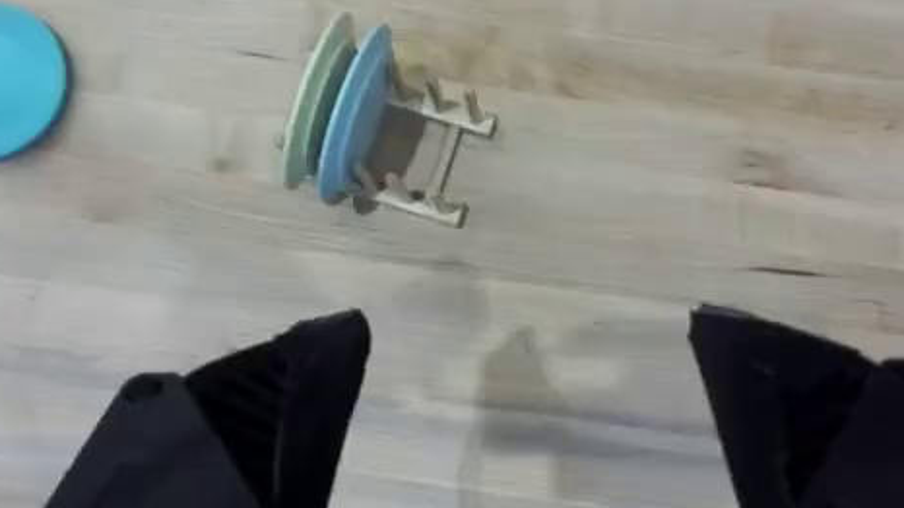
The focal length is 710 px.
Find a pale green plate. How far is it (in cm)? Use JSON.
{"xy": [336, 43], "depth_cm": 40.5}
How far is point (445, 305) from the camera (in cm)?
49.4
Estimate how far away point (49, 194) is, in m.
0.50
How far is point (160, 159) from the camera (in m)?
0.50
